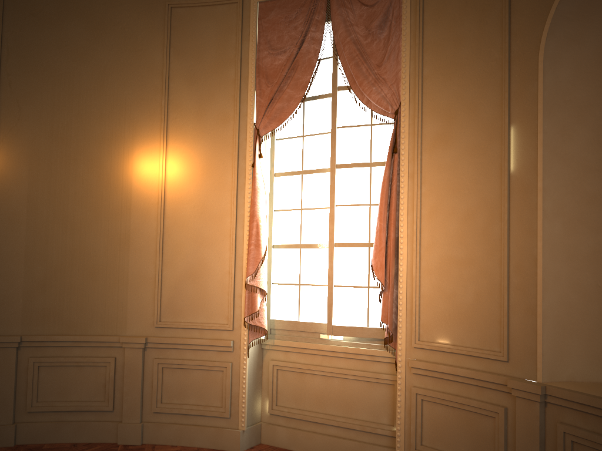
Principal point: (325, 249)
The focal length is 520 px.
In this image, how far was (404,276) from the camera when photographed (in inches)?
142

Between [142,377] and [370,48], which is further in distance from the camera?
[142,377]

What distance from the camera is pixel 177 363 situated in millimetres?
4355

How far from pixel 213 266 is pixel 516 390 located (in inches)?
101

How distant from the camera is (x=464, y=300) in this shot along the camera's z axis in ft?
10.7

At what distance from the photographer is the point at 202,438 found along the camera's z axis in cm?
428

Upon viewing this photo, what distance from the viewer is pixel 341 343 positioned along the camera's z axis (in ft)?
13.4

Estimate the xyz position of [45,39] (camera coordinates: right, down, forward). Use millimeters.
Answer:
(-2391, -1802, 4459)

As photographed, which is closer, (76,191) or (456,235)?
(456,235)

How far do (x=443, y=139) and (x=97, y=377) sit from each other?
3.39 m

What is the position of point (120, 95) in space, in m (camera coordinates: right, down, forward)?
(-1.78, -1.34, 4.52)

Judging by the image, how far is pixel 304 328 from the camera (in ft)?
14.0

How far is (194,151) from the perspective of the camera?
4455mm

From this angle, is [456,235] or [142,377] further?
[142,377]

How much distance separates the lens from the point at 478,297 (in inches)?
125

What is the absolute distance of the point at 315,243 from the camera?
14.1 ft

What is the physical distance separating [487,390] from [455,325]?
0.43 m

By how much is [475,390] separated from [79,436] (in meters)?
3.26

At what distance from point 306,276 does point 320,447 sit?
136 centimetres

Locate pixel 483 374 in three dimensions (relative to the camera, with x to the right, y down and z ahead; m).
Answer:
(0.93, 0.74, 3.07)

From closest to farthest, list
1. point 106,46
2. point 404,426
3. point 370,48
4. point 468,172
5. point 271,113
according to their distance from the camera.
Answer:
1. point 468,172
2. point 404,426
3. point 370,48
4. point 271,113
5. point 106,46

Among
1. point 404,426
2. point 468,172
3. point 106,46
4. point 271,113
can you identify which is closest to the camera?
point 468,172

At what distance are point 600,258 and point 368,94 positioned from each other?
1938 mm
